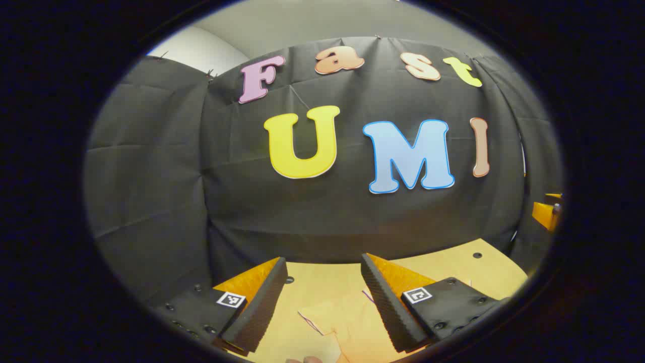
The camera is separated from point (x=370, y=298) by 42.9 cm.
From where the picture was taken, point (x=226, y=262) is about 81.3 cm away.
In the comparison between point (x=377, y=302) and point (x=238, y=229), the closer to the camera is point (x=377, y=302).
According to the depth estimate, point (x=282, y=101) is 77.2 cm from the camera.
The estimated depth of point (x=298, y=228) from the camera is 74.7 cm.
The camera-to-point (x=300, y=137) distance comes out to 73.9 cm.
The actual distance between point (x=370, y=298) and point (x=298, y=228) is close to 48.9 cm.
